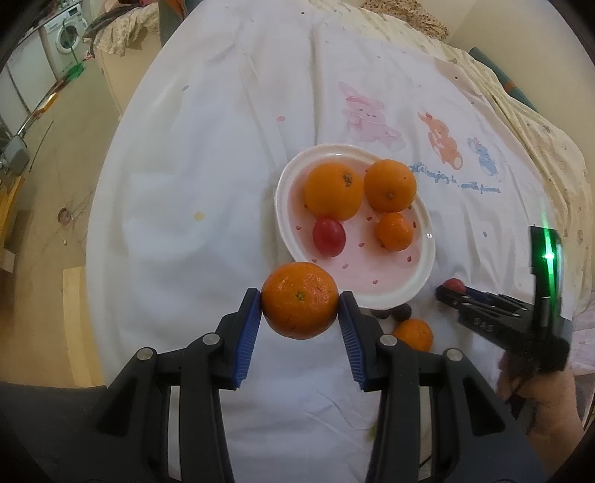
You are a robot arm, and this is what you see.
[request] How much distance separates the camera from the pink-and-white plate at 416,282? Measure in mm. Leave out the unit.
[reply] 222
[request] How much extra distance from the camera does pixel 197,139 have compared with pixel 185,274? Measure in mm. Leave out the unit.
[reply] 42
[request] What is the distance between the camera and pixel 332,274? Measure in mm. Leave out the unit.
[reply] 221
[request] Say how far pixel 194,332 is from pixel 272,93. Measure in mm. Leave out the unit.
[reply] 318
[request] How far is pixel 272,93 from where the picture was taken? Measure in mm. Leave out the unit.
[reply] 286
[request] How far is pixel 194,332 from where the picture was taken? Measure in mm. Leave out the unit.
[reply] 160
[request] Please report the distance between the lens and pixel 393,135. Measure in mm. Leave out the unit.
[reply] 327
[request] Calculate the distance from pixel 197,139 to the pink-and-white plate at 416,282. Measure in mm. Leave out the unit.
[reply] 283
